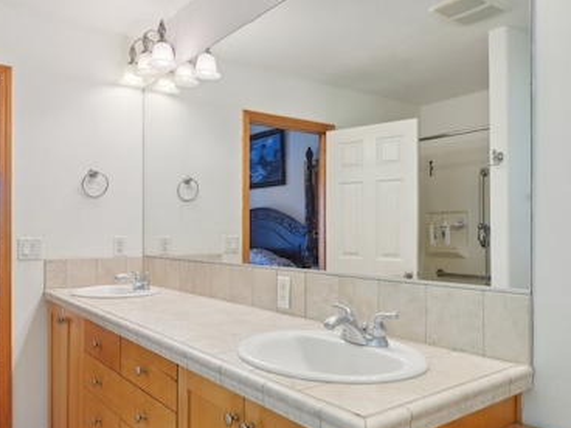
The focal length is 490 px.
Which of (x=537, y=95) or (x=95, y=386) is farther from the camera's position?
(x=95, y=386)

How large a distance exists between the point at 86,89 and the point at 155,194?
2.23 ft

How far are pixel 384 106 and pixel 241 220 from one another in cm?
86

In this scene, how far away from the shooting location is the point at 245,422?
1049 millimetres

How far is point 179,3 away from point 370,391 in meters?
2.21

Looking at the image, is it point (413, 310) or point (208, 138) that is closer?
point (413, 310)

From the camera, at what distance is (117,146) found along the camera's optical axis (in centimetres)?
275

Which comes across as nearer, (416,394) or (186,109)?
(416,394)

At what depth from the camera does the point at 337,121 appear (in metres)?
1.76

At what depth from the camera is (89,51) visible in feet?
8.76

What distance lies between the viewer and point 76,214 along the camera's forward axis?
260 centimetres

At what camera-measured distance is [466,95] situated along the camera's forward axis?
133 cm

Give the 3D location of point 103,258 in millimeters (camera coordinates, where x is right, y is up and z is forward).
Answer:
(-1019, -249, 2682)

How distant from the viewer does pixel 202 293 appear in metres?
2.30

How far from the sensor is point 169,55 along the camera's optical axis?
2434mm

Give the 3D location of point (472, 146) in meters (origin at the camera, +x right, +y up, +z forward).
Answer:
(0.50, 0.18, 1.32)

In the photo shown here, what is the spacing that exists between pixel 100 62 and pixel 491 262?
2.34m

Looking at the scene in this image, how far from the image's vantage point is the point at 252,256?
206cm

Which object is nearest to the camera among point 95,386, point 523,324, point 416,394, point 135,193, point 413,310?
point 416,394

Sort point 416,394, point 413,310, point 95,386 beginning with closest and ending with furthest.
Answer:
point 416,394, point 413,310, point 95,386

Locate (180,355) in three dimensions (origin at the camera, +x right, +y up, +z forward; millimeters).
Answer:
(-277, -375, 1264)

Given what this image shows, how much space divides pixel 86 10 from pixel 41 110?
0.56m

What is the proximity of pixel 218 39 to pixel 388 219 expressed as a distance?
4.22ft
